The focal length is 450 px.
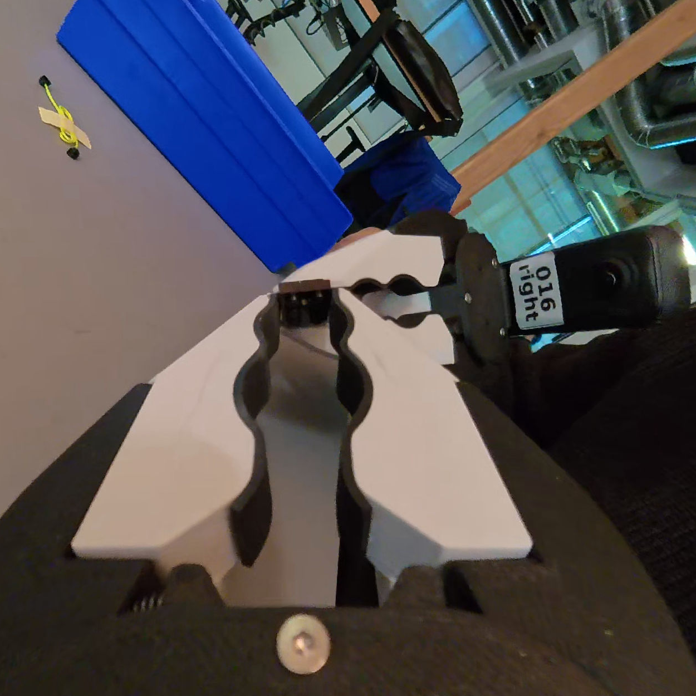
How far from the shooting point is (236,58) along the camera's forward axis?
51.3 cm

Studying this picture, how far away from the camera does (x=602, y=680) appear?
2.14 inches

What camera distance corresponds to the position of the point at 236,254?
0.409 meters

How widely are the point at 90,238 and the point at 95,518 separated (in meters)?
0.230

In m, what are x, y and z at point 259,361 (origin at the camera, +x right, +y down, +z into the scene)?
(-0.021, 0.003, 0.100)

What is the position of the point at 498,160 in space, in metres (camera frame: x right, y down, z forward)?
(0.867, -1.114, 2.721)

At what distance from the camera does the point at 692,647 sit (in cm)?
21.1

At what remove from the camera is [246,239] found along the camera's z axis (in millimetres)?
438

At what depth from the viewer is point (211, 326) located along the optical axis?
0.303 m

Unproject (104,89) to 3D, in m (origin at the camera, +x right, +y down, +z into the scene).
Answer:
(-0.208, -0.219, 0.359)

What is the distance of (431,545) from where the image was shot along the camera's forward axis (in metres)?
0.066

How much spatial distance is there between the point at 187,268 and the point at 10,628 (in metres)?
0.294

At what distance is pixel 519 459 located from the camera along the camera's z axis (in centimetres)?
8.1

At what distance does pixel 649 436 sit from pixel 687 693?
11.17 inches

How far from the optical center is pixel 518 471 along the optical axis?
79mm
